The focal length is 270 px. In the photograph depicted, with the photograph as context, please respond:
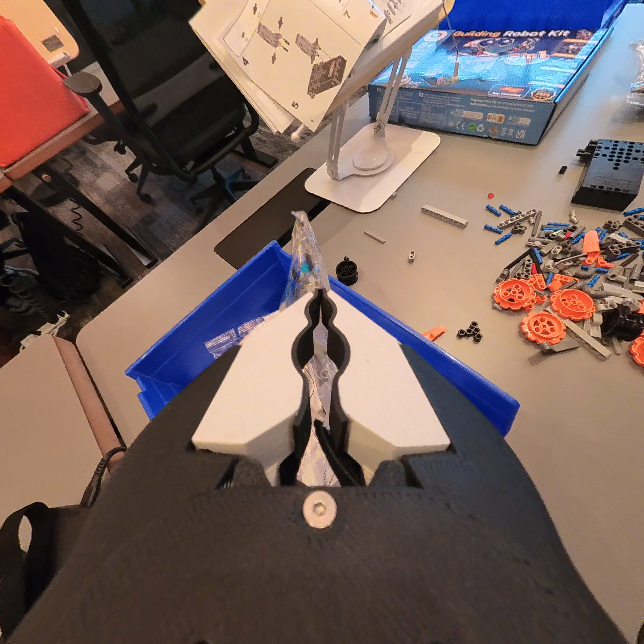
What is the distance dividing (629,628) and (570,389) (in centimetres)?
17.4

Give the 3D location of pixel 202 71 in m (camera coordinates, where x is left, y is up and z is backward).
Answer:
(0.460, 0.966, -1.042)

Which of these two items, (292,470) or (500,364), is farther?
(500,364)

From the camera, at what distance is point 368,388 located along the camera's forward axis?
7.9 centimetres

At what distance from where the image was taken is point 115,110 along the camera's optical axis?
3.642 ft

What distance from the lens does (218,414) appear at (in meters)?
0.071

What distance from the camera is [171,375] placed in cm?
31.2

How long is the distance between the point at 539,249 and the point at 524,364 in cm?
16.2

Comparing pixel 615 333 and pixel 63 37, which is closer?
pixel 615 333

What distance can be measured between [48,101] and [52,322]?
1024mm

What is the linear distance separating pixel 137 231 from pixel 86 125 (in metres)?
0.872

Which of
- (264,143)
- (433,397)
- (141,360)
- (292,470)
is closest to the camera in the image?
(433,397)

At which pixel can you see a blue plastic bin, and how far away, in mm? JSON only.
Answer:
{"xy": [244, 296], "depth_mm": 326}

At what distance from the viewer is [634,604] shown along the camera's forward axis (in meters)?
0.200

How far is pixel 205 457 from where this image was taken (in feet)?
0.202

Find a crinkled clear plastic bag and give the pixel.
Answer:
(306, 258)

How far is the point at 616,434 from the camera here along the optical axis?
0.813 ft

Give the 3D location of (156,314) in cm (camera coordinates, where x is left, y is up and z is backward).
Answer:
(27.3, 1.2, -44.5)

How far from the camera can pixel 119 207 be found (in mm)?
2070
